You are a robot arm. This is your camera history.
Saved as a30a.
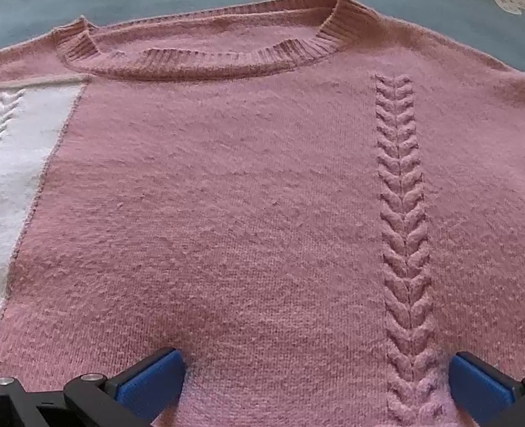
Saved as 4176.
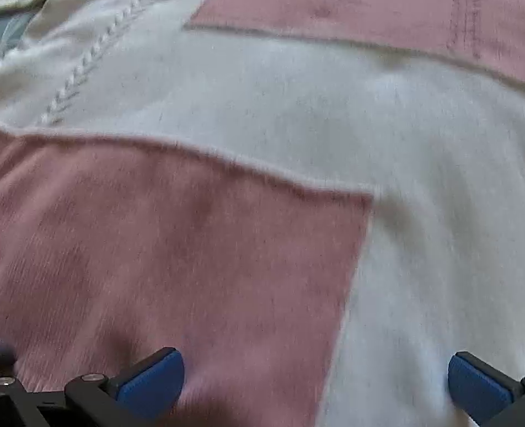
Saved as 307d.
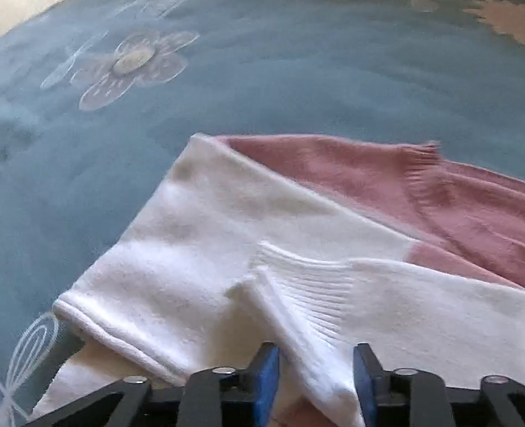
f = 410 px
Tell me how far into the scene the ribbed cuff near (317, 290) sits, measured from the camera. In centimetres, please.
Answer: 20.2
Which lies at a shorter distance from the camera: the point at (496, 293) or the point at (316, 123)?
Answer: point at (496, 293)
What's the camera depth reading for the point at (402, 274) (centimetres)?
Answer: 20.0
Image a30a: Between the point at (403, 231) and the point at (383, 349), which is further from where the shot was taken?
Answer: point at (403, 231)
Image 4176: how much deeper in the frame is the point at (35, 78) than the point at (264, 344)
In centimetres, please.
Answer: 9.8
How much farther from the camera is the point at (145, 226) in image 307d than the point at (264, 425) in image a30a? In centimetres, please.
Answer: 12.5
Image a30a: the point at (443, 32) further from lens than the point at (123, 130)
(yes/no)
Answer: Yes.
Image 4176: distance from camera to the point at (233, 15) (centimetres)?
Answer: 24.5
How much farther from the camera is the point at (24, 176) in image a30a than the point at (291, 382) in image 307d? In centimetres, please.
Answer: 3.0
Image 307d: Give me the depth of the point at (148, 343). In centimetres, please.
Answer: 19.4
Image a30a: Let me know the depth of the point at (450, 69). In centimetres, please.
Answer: 23.1
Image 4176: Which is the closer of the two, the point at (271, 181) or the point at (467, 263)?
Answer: point at (467, 263)
